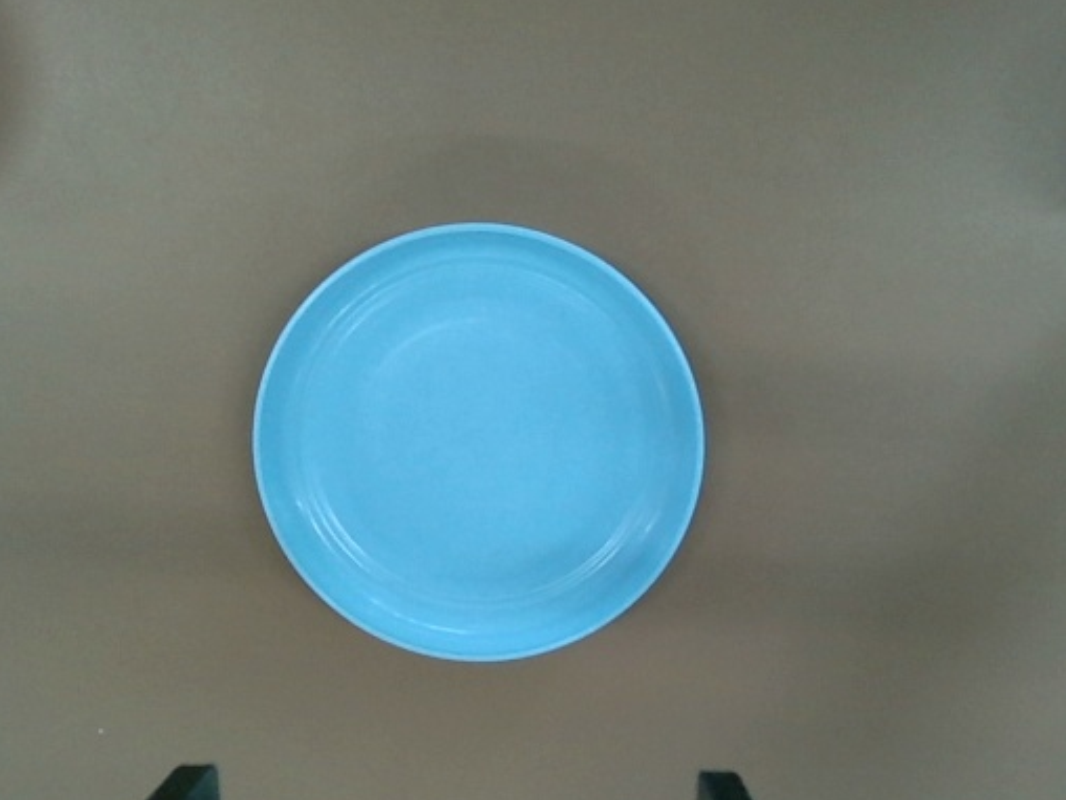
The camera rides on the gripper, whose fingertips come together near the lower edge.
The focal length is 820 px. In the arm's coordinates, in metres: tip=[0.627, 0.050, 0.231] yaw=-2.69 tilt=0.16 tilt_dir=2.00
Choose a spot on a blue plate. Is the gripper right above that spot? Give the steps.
Blue plate: pixel (479, 444)
Going straight down, the gripper lands at: (492, 492)
Offset right in the image ≈ -0.007 m
Offset up in the image ≈ 0.023 m
Image right, in the arm's axes = (cos(yaw), sin(yaw)) = (cos(-2.69), sin(-2.69)) = (-0.900, -0.436)
Image up, in the arm's axes = (-sin(yaw), cos(yaw)) = (0.436, -0.900)
Move = offset right * image right + offset up * image up = -0.007 * (-0.900, -0.436) + 0.023 * (0.436, -0.900) = (0.016, -0.018) m
Goal = tip + move = (0.627, 0.050) + (0.016, -0.018) = (0.643, 0.032) m
Length of the move = sqrt(0.016^2 + (-0.018)^2) = 0.024 m
Lined up (within 0.02 m)? 0.024 >= 0.02, so no
